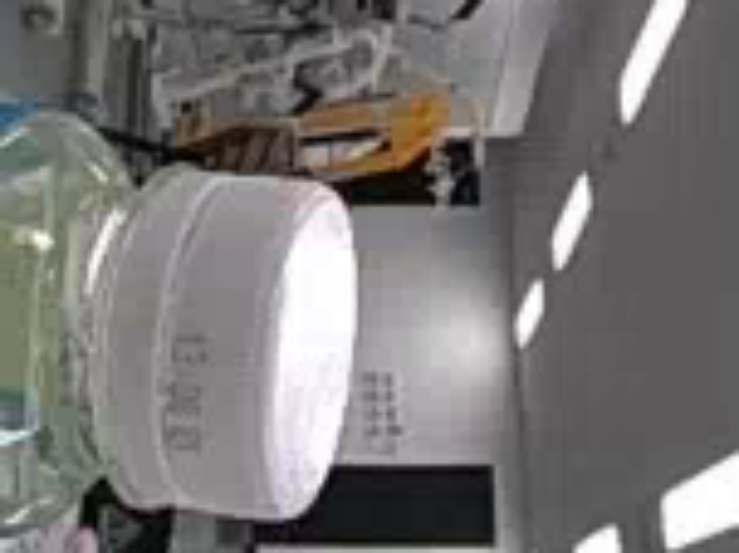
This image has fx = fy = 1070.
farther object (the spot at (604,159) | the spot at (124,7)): the spot at (604,159)
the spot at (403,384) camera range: 27.9 ft
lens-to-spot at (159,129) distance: 17.4 ft
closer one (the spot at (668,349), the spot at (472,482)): the spot at (668,349)
